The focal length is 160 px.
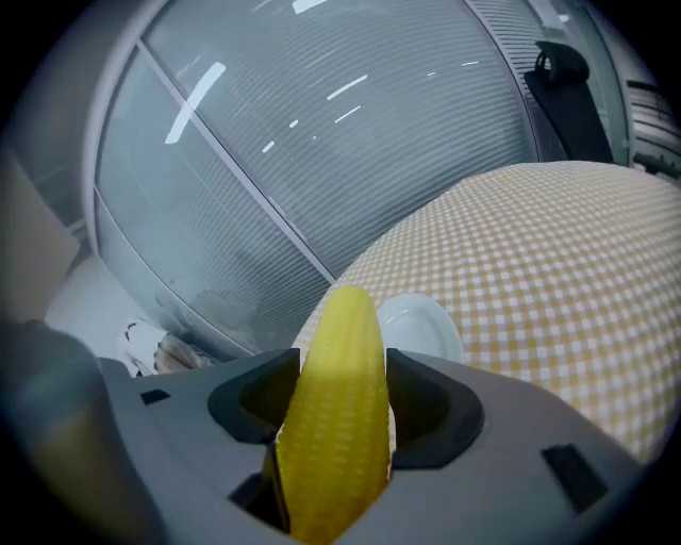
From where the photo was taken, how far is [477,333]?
13.8 cm

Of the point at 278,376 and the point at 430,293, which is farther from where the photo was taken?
the point at 430,293

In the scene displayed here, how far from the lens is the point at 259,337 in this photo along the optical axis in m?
1.016

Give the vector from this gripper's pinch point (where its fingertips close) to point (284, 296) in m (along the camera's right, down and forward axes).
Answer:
(-0.274, 0.070, 0.666)

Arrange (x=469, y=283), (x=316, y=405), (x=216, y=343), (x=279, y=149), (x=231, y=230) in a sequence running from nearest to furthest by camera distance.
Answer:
(x=316, y=405)
(x=469, y=283)
(x=279, y=149)
(x=231, y=230)
(x=216, y=343)

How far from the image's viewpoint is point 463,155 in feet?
1.269

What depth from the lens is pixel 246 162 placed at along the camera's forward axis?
439 millimetres

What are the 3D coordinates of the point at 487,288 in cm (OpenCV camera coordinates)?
(18.5, 2.2, 16.1)

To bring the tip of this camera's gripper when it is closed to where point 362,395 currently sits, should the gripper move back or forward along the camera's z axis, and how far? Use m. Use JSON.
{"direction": "back", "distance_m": 0.041}

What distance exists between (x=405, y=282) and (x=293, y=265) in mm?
515

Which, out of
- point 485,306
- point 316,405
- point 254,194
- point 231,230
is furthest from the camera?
point 231,230

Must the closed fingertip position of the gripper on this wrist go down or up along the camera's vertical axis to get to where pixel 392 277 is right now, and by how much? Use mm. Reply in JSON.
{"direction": "up", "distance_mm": 43}

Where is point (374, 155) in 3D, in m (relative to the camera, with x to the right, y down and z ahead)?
(0.101, -0.355, 0.426)

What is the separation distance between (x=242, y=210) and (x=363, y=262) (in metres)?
0.499

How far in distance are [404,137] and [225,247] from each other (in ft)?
2.651

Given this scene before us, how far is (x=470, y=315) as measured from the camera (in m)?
0.156

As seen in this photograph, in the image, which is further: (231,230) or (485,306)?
(231,230)

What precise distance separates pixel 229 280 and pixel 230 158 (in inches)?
22.45

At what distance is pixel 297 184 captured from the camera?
488mm

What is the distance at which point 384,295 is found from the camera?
27.4 cm

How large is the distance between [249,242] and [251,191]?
211 mm

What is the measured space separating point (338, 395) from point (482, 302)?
0.195 metres

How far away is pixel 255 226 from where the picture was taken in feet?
1.878

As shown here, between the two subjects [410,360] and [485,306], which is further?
[485,306]

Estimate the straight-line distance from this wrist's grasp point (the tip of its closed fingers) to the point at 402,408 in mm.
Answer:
59

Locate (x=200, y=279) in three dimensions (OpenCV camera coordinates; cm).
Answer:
(-79.1, 4.3, 73.8)

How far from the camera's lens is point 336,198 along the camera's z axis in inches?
20.12
